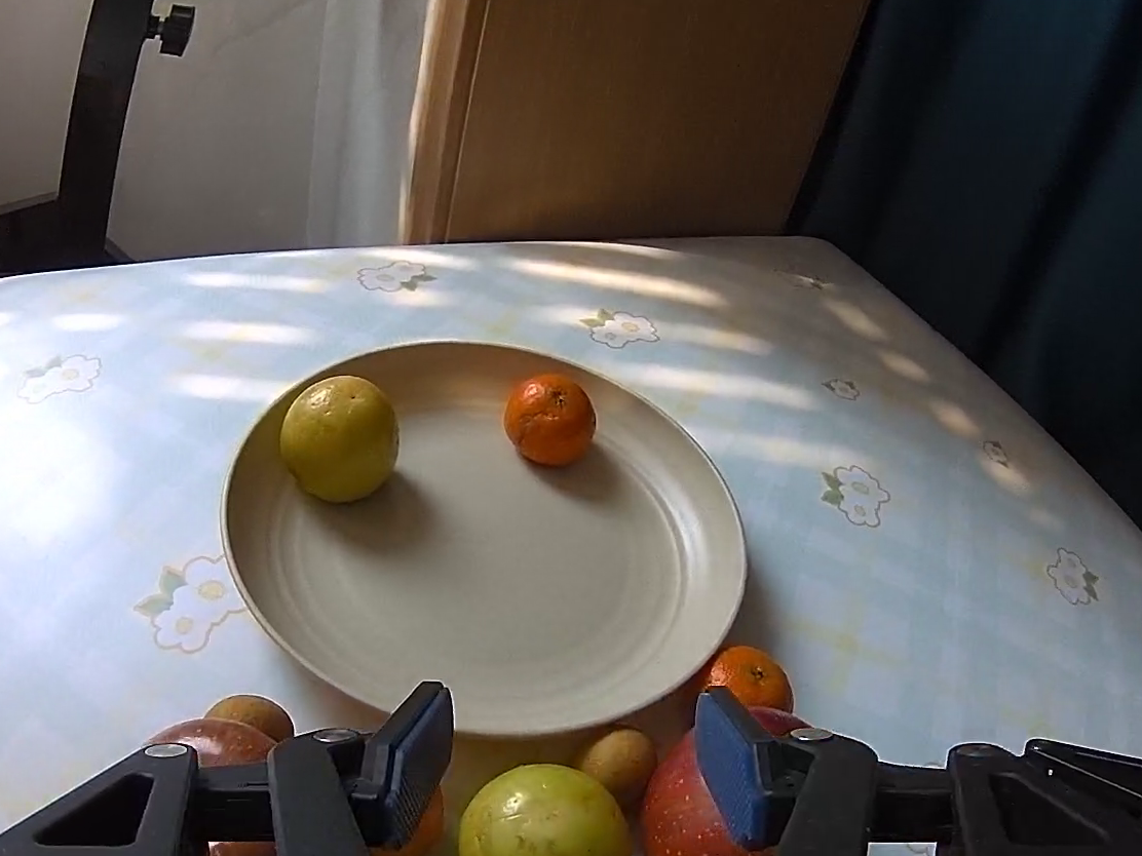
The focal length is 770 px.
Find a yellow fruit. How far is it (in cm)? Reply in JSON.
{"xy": [341, 438], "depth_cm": 27.0}
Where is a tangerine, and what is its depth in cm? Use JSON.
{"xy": [546, 411], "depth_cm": 31.6}
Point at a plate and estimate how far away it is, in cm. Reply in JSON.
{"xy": [570, 595], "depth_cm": 28.9}
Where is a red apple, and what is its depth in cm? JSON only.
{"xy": [689, 850], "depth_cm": 17.5}
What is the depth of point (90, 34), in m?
0.499
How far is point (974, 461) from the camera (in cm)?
42.8
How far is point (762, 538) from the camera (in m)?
0.339
